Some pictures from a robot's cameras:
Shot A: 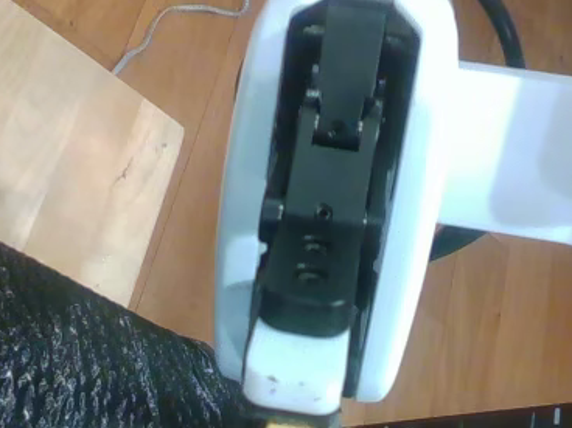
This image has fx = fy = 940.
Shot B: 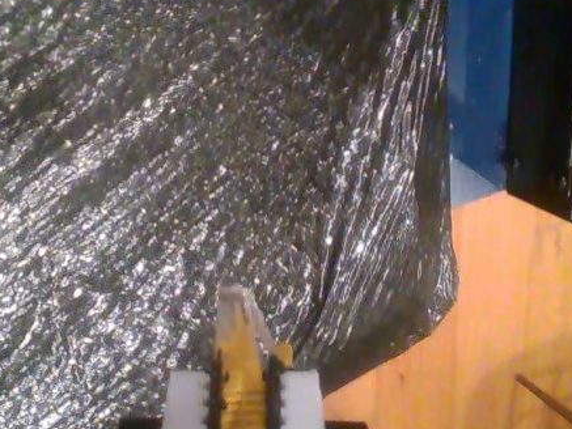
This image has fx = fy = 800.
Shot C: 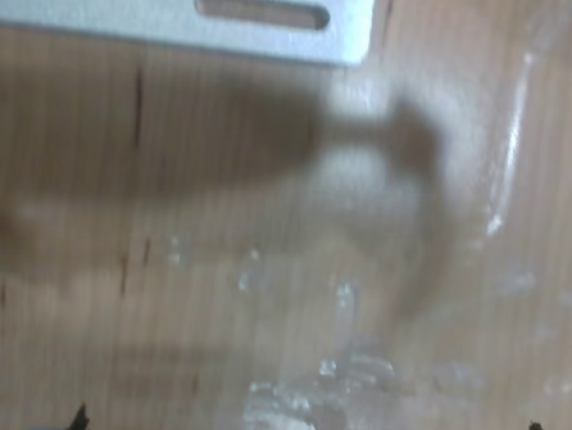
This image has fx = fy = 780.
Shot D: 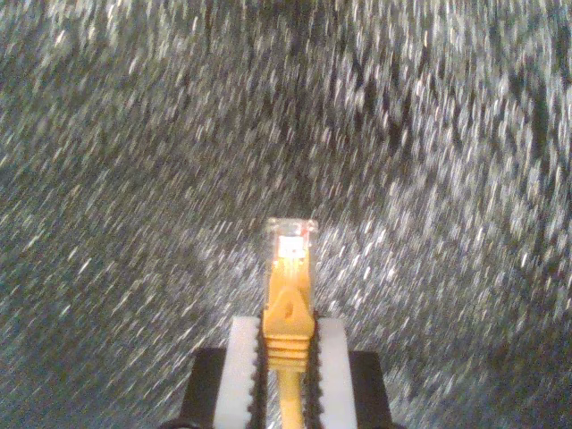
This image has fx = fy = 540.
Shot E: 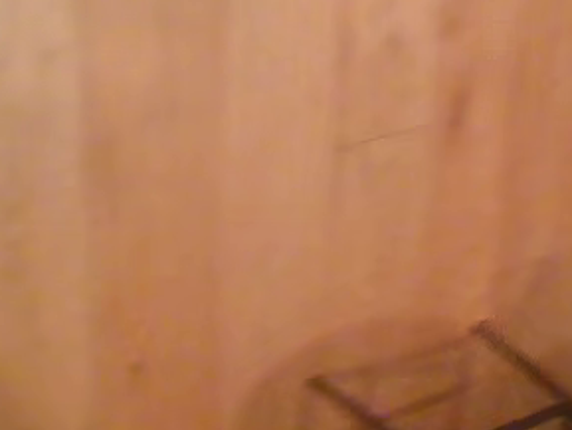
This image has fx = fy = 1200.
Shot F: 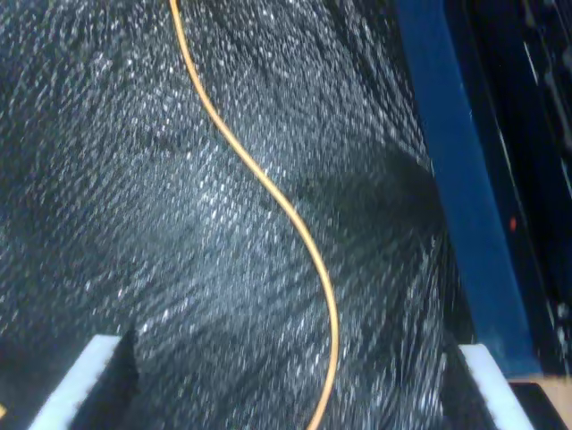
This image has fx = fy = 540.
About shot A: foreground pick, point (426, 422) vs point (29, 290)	point (29, 290)
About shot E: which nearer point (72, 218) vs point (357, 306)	point (72, 218)
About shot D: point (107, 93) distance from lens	25 cm
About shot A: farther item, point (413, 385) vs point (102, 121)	point (413, 385)
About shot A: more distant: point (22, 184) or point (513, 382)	point (513, 382)
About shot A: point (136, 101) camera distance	71 cm
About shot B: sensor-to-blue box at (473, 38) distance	39 cm
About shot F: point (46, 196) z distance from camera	49 cm
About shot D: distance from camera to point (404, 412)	29 cm
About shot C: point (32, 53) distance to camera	19 cm
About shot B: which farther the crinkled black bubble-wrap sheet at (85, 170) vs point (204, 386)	the crinkled black bubble-wrap sheet at (85, 170)
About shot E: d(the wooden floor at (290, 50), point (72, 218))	28 cm
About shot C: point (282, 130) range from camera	20 cm
